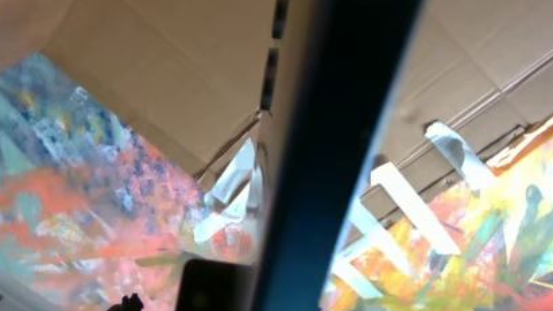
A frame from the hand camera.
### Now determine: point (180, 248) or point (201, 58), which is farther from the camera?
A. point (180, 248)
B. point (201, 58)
A.

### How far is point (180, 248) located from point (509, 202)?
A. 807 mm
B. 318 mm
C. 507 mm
A.

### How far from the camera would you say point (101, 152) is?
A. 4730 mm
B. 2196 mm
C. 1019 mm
C.

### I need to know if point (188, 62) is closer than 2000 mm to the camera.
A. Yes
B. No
A.

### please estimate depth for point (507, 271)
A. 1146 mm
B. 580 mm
A.

